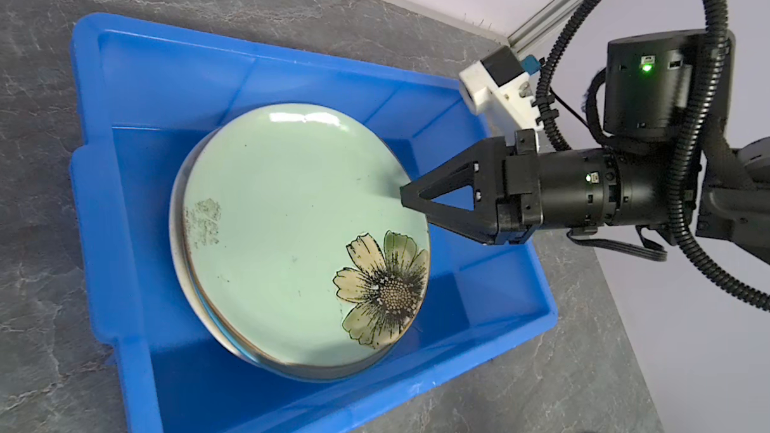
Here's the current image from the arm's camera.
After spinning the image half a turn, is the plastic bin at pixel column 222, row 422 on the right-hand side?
Yes
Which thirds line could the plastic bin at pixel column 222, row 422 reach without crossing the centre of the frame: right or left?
Left
